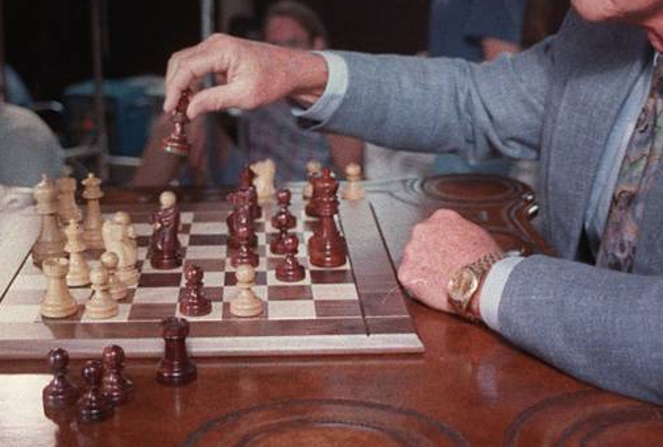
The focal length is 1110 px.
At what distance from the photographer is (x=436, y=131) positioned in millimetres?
2110

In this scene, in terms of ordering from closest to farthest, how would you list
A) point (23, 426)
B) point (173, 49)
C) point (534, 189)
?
point (23, 426), point (534, 189), point (173, 49)

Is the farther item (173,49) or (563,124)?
(173,49)

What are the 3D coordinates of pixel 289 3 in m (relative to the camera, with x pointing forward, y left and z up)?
(4.13, 0.16, 0.82)

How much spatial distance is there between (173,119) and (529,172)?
9.54 ft

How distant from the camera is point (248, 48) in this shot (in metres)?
1.89

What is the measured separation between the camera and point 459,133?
2.14 m

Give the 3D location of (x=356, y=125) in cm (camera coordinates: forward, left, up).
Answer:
(204, -4, 18)

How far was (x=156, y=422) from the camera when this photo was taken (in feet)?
4.35

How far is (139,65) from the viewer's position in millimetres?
7718

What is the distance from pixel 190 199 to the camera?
224 cm

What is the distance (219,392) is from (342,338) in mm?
207

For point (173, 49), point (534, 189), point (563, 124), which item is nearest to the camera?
point (563, 124)

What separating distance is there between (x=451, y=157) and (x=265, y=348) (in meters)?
2.67

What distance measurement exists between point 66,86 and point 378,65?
5.82 m

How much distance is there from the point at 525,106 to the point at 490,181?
11.4 inches

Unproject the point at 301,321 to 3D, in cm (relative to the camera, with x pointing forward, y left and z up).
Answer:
(159, 4, -14)

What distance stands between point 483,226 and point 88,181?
724 millimetres

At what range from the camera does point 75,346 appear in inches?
59.4

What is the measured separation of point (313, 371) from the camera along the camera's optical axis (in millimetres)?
1471

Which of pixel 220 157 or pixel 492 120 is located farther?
pixel 220 157

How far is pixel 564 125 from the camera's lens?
6.33 ft

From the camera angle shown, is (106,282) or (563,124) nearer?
(106,282)
